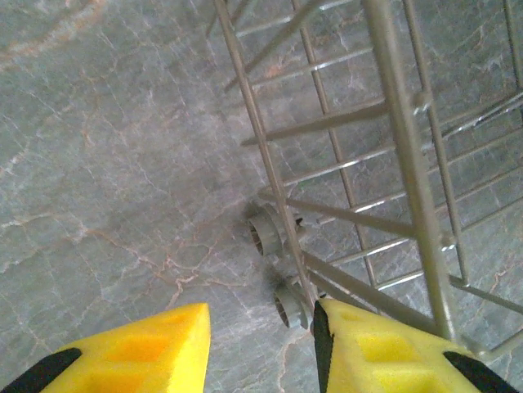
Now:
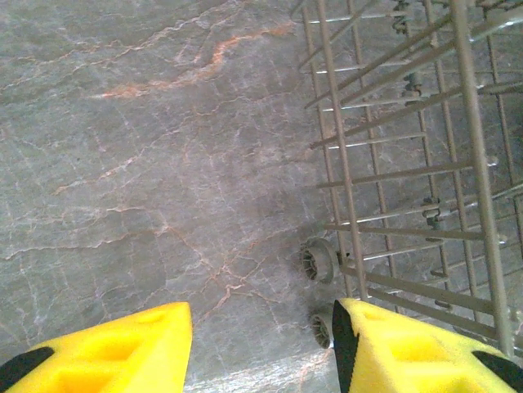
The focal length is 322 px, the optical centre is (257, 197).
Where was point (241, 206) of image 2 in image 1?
[175, 186]
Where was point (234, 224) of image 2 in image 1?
[170, 209]
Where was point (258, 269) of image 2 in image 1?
[211, 254]
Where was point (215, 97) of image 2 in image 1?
[109, 52]
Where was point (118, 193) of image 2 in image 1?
[12, 203]
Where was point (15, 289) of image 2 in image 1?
out of view
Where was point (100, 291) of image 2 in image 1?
[24, 317]
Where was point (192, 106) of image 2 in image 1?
[80, 71]
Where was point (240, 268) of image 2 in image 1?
[189, 257]
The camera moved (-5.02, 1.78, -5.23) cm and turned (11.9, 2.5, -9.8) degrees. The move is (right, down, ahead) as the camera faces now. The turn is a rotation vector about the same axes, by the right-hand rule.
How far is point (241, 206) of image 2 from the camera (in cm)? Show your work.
Same point in image 1: (175, 186)
Lens distortion: small
Corrected for the turn = (175, 186) rotated by (-11.9, -2.5, 9.8) degrees = (156, 238)
Shift in x = 156 - 241 = -85 px
Pixels from centre = 156 - 257 = -101 px
Depth = (focal length * move right - pixels from centre * move ahead) / shift = (322 * (-5.02) - (-101) * (-5.23)) / (-85) = (-1616.44 - 528.23) / (-85) = -2144.67 / (-85) = 25.2 cm
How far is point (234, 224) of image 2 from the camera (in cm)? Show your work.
Same point in image 1: (170, 209)
Lens distortion: small
Corrected for the turn = (170, 209) rotated by (-11.9, -2.5, 9.8) degrees = (146, 261)
Shift in x = 146 - 234 = -88 px
Pixels from centre = 146 - 257 = -111 px
Depth = (focal length * move right - pixels from centre * move ahead) / shift = (322 * (-5.02) - (-111) * (-5.23)) / (-88) = (-1616.44 - 580.53) / (-88) = -2196.97 / (-88) = 25.0 cm
